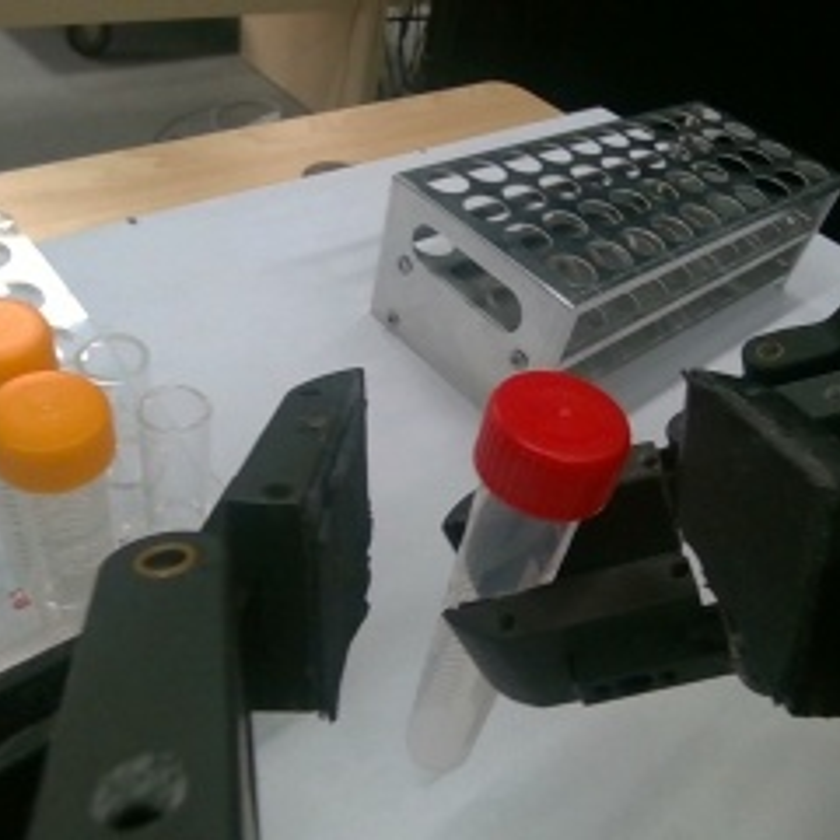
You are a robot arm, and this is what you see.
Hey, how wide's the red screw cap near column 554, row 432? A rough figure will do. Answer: 20 millimetres
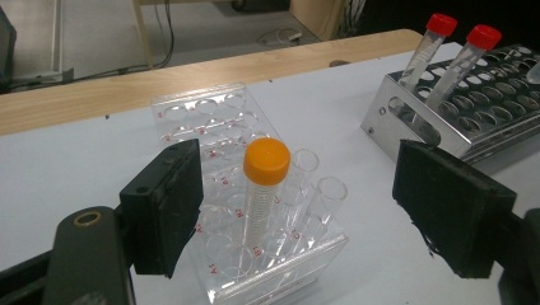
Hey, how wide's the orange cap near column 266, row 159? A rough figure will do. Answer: 20 millimetres
